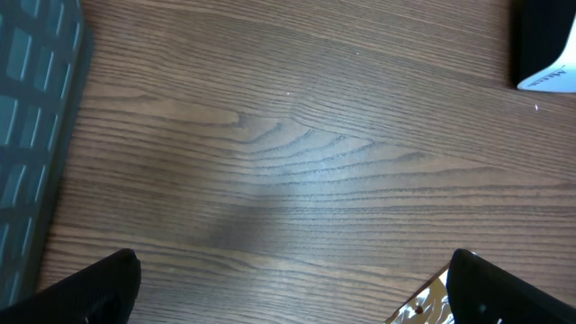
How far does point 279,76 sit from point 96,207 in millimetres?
196

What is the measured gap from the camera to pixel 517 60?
0.314 m

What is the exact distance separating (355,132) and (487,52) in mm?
174

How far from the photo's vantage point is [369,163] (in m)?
0.283

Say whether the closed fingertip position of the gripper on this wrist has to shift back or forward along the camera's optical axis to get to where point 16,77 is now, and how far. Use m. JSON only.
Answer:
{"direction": "forward", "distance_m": 0.060}

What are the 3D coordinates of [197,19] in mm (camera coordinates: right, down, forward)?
(-84, -131, 265)

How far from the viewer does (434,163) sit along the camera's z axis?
0.964 feet

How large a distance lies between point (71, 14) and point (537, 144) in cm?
44.0

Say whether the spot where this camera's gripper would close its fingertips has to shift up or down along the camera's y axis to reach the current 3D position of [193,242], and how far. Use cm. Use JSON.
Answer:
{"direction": "down", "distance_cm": 3.6}

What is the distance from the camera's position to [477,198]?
0.983ft

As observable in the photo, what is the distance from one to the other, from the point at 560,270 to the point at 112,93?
48.1cm

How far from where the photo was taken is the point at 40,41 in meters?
0.168

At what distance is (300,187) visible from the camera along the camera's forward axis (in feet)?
0.893

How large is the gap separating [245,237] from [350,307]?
0.395 ft

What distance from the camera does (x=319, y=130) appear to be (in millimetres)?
277

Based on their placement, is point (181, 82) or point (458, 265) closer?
point (458, 265)

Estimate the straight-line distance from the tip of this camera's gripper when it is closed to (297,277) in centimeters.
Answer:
18.7

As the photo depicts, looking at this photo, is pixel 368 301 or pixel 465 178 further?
pixel 465 178

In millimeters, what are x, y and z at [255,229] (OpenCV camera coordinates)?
(-31, 61, 264)

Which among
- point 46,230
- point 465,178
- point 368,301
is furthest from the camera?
point 465,178

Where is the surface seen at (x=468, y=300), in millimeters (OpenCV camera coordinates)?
(48, 37, 78)

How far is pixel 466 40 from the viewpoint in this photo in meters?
0.305

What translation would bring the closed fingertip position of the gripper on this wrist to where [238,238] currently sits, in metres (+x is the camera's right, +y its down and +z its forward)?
(-0.044, 0.034, 0.166)

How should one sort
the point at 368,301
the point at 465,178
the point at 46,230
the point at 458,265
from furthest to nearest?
the point at 465,178 > the point at 368,301 > the point at 46,230 > the point at 458,265

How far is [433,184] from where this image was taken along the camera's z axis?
11.52 inches

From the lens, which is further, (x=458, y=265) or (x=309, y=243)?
(x=309, y=243)
